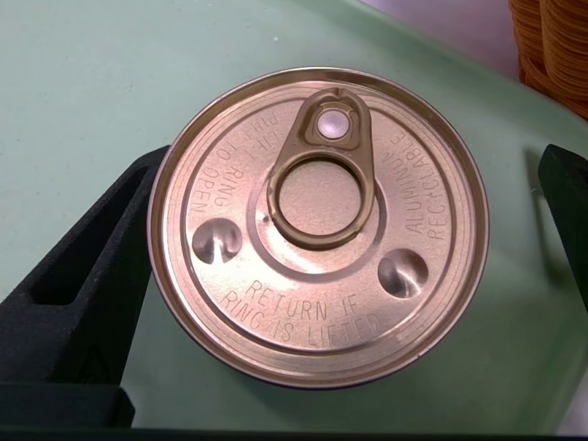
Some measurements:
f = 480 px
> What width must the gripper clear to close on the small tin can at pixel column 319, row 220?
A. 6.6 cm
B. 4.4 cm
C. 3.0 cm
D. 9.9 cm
A.
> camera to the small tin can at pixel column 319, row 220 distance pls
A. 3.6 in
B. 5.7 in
A.
